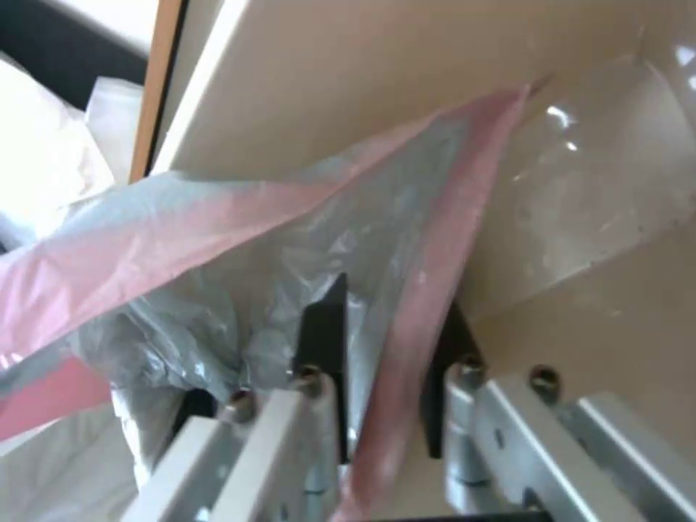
From the viewpoint of this photo, the spot at pixel [93, 470] is 39.2 centimeters away.
Relative to the camera, the spot at pixel [121, 496] sits at a depth of 40.4 centimeters.
Straight-line distance, the spot at pixel [66, 123] to the spot at pixel [160, 69]: 46.2 centimeters.
